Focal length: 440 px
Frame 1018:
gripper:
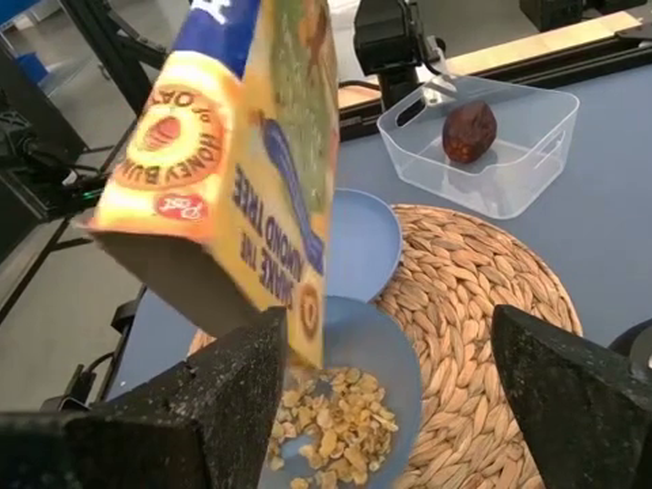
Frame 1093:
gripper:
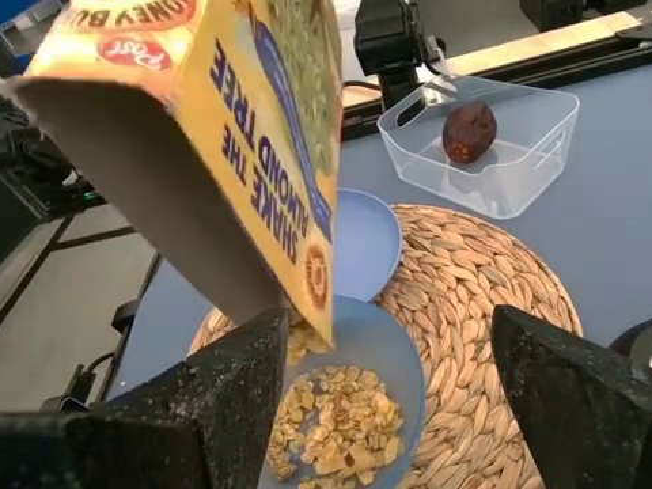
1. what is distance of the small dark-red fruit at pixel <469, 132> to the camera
51.0 centimeters
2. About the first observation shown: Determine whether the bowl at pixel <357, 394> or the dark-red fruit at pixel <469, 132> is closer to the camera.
the bowl
